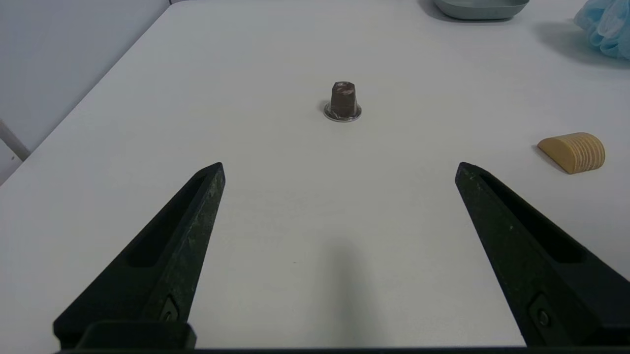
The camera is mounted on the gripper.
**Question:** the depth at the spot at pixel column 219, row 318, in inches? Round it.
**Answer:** Around 7 inches

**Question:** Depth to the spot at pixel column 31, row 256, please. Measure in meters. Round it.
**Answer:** Around 0.20 meters

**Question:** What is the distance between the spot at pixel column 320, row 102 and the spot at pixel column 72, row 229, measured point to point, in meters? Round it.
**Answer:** Around 0.23 meters

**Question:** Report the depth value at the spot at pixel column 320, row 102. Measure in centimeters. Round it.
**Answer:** Around 32 centimeters

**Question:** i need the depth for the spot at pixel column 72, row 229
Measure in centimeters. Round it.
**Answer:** Around 21 centimeters

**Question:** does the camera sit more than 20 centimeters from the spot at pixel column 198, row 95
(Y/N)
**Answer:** Y

